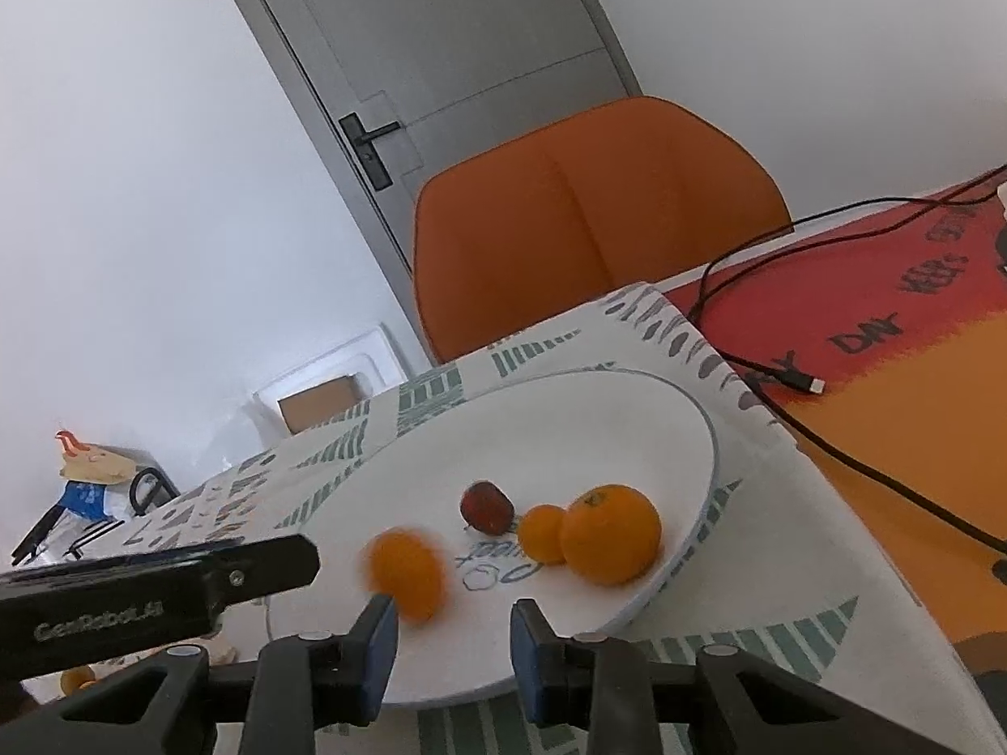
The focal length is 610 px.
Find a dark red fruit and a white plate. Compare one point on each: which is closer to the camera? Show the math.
Dark red fruit: at (484, 505), depth ≈ 27.8 cm
White plate: at (548, 440), depth ≈ 30.7 cm
Comparison: 27.8 < 30.7
Closer: dark red fruit
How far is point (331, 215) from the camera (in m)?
1.569
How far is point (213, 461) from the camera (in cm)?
174.0
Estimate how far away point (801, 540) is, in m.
0.191
